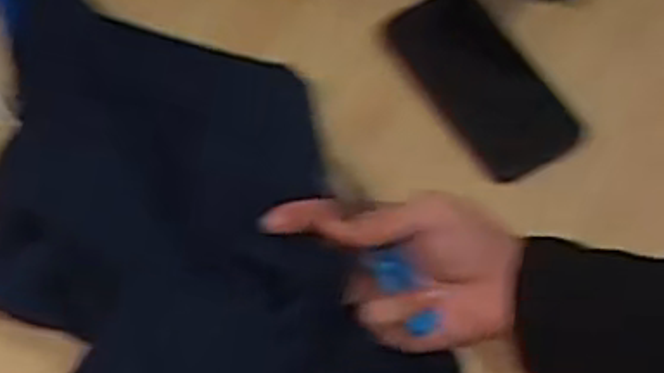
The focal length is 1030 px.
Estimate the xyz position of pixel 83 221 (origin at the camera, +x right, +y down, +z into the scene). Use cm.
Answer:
(-15.1, 2.1, 61.5)

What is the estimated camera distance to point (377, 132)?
0.727 metres

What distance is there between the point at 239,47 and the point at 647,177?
293mm

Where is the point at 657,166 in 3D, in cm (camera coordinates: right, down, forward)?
(21.6, -1.1, 73.6)

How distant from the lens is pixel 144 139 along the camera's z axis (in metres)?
0.670

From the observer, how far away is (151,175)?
646 millimetres

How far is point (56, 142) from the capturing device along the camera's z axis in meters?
0.651

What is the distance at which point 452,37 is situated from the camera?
767mm

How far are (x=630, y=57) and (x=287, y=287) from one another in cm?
35.4

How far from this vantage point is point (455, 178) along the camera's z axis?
0.712m

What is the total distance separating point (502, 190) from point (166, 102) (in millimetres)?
233

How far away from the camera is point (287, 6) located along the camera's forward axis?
30.49 inches

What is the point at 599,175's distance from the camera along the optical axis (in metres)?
0.728

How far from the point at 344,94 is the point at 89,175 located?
200mm

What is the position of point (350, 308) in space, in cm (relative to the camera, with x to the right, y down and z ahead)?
(1.0, 7.4, 62.3)

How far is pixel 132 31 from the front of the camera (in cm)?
74.9
